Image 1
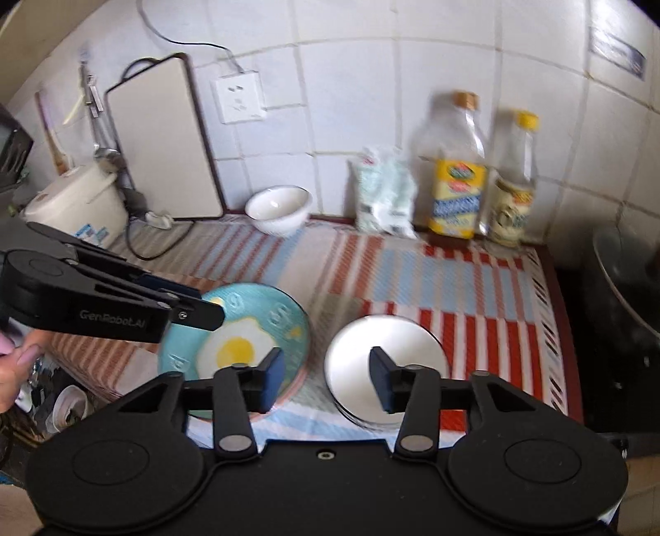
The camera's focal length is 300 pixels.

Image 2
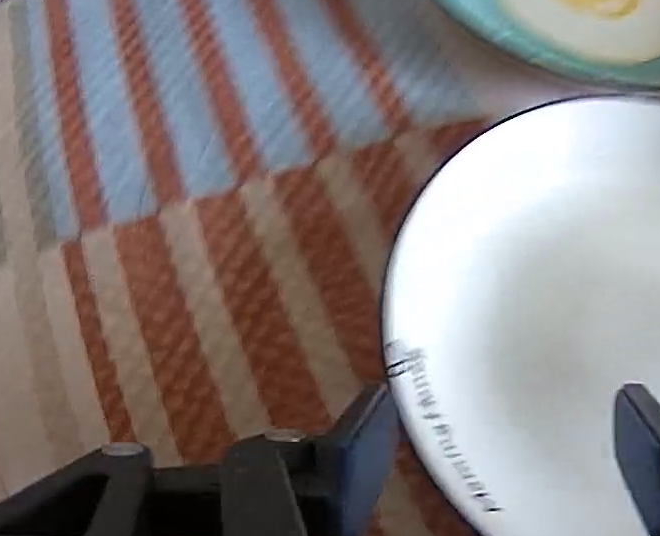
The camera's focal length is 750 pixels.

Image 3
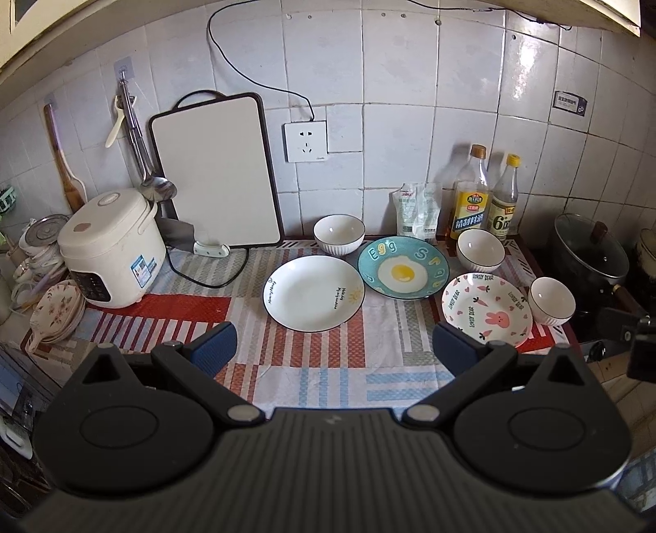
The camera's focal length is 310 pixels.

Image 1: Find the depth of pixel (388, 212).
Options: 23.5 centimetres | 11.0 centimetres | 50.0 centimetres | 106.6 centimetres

50.0 centimetres

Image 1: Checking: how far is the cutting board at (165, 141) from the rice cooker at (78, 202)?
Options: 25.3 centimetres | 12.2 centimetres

25.3 centimetres

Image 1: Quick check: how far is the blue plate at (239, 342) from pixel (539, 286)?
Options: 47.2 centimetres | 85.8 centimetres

47.2 centimetres

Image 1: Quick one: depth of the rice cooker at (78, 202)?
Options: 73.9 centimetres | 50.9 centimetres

50.9 centimetres

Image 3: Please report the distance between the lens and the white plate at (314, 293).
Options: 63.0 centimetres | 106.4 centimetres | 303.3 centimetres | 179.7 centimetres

63.0 centimetres

